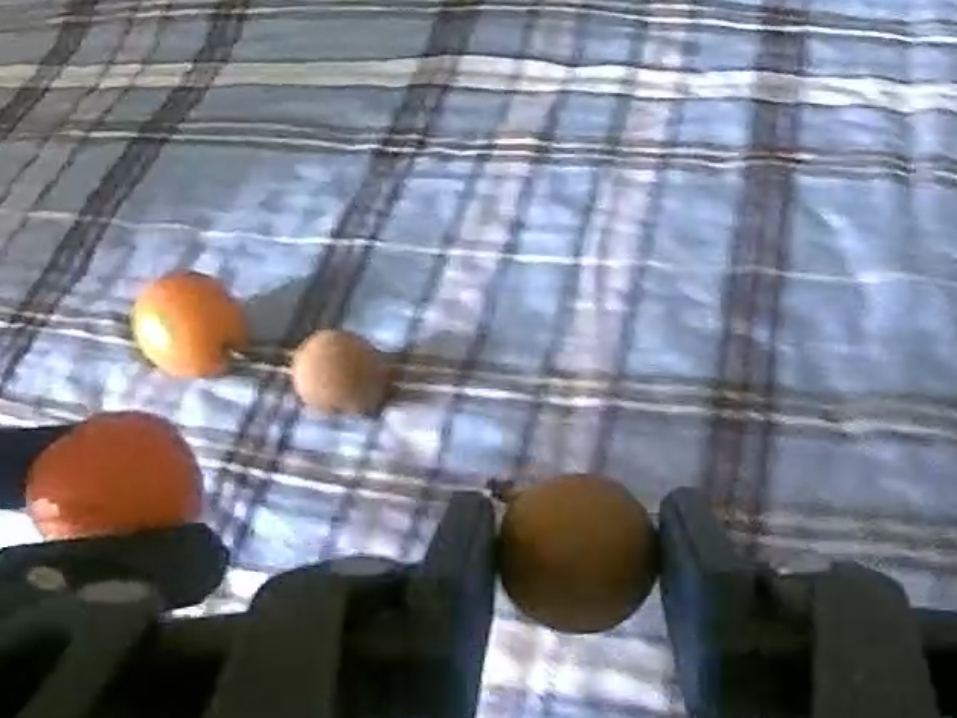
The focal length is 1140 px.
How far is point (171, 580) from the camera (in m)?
0.20
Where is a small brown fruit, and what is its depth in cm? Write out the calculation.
Pixel: (578, 555)
Edge pixels: (578, 474), (578, 633)
Span in pixels = 633 - 474 = 159 px
Physical span ≈ 2.0 cm
Depth = focal length × physical span / span in pixels = 1140 × 2.0 / 159 = 14.3 cm
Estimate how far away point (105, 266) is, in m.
0.37
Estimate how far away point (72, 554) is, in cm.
18.9
